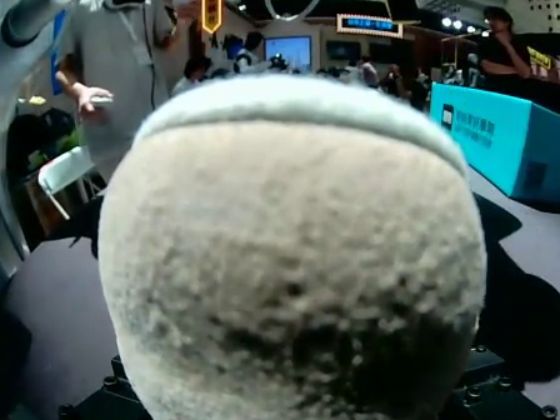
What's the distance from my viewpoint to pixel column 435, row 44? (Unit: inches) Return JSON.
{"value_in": 182.1}
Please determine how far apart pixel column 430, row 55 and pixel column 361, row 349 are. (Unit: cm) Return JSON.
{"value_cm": 697.3}
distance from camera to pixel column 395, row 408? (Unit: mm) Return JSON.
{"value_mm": 38}
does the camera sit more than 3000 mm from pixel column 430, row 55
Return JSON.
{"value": true}
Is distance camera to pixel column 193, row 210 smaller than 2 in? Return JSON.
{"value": true}
